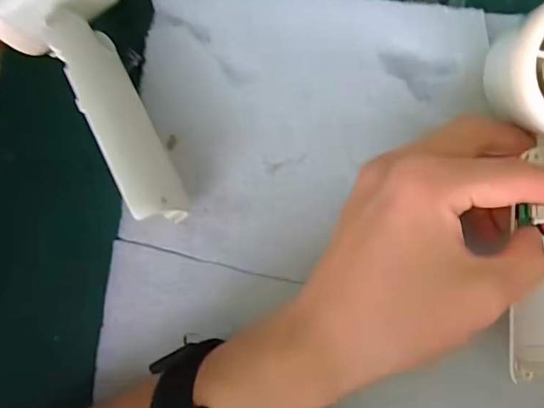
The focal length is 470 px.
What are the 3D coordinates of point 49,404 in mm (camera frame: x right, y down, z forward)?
(-161, 145, 365)

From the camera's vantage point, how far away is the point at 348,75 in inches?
9.00

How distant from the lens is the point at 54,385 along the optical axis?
37.0cm

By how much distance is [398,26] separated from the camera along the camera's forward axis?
225 millimetres

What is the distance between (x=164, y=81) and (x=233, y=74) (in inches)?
1.44

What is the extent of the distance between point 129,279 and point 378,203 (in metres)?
0.14

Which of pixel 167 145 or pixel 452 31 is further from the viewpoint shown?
pixel 167 145

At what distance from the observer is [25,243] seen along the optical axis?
1.078ft

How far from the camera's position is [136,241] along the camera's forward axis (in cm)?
25.4

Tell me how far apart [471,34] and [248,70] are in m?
0.11

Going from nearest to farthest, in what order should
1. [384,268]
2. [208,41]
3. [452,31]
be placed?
[384,268] < [452,31] < [208,41]

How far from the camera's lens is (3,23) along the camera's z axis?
22.9 centimetres

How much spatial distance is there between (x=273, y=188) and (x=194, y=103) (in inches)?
2.38

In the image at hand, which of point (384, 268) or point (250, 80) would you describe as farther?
point (250, 80)

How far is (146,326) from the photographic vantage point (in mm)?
251

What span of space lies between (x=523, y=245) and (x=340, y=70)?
0.384 feet

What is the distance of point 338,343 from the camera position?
172 mm

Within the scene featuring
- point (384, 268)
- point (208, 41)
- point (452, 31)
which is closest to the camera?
point (384, 268)

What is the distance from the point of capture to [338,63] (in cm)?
22.9

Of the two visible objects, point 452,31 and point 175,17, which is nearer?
point 452,31

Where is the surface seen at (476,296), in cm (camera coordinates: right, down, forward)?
(7.3, 3.3, 16.1)

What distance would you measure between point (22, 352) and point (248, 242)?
0.20 m

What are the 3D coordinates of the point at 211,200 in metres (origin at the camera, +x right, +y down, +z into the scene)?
(-0.030, -0.002, 0.249)
